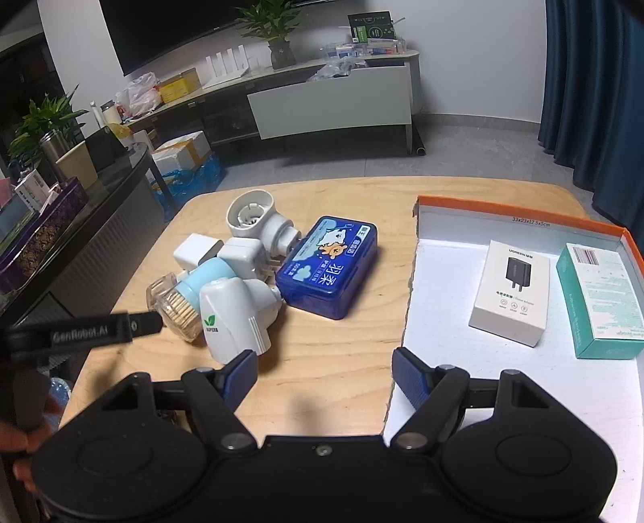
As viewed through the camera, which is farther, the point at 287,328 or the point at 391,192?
the point at 391,192

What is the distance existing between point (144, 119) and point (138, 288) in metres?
1.299

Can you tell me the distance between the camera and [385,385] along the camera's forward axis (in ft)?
0.635

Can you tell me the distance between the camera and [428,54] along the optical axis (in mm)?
1047

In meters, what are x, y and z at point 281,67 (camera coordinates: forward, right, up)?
(1.027, -0.180, 0.916)

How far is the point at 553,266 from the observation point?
0.219 meters

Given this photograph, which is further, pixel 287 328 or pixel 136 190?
pixel 136 190

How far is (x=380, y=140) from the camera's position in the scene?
4.197ft

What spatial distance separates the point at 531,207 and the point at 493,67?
4.327 feet

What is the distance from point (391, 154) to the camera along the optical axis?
118.1 cm

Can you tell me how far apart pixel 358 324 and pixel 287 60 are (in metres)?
1.263

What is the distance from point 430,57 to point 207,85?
3.551 ft

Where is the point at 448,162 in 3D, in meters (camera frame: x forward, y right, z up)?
(1.081, 0.507, 0.492)

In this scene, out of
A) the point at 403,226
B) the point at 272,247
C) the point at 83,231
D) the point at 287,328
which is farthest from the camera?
the point at 83,231

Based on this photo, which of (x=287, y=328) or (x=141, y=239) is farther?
(x=141, y=239)

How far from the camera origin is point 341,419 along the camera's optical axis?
18.4cm

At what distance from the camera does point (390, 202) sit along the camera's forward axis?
0.327 meters

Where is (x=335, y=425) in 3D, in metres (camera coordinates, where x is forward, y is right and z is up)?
(0.181, 0.007, -0.093)

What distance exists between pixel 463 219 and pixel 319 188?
0.651 ft

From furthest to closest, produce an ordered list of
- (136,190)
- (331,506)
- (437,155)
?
(437,155)
(136,190)
(331,506)

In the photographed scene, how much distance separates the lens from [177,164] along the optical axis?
1.032m

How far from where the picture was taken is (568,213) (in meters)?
0.267

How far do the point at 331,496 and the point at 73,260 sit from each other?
540 millimetres
